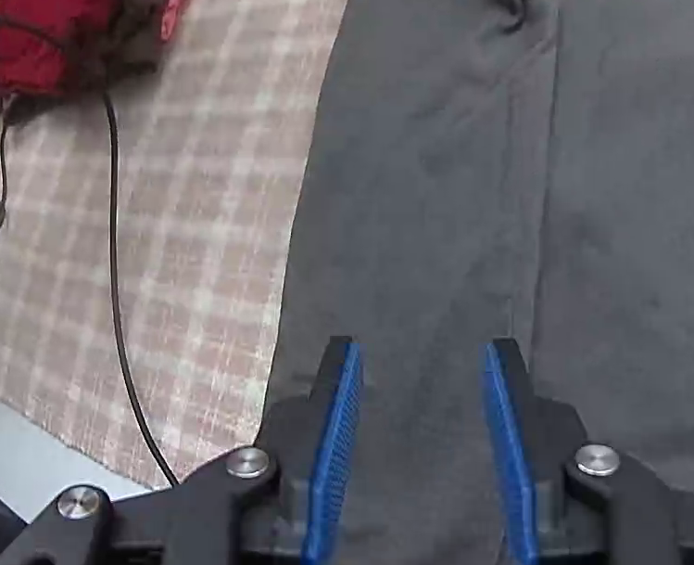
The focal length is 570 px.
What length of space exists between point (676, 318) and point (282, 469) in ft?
0.567

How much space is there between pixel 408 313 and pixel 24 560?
186 millimetres

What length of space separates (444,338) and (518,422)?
0.448 ft

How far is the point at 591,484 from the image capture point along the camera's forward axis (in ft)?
0.232

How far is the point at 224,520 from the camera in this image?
0.230 feet

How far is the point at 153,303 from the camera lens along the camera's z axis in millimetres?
323

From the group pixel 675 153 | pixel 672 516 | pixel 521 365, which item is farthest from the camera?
pixel 675 153

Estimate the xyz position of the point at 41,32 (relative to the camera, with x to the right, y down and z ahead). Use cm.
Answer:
(-23.3, -17.3, 34.8)

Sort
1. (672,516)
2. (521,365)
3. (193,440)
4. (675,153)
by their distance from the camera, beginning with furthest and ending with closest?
(193,440) → (675,153) → (521,365) → (672,516)

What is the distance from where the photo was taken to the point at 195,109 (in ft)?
1.130

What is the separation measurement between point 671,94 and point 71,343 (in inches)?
14.78

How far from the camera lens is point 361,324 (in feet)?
0.791

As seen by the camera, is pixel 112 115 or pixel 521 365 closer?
pixel 521 365

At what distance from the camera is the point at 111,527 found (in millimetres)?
73

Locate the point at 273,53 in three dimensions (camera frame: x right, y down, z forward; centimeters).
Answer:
(-4.7, -13.7, 32.5)

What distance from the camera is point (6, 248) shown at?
1.363ft

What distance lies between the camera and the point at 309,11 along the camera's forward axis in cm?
32.1

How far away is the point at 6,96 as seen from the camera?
1.392 ft

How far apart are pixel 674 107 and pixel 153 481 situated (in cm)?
32.4

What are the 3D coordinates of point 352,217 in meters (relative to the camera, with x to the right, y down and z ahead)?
(0.002, -0.029, 0.251)

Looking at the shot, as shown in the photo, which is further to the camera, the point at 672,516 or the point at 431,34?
the point at 431,34

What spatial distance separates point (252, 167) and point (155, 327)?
0.108 metres
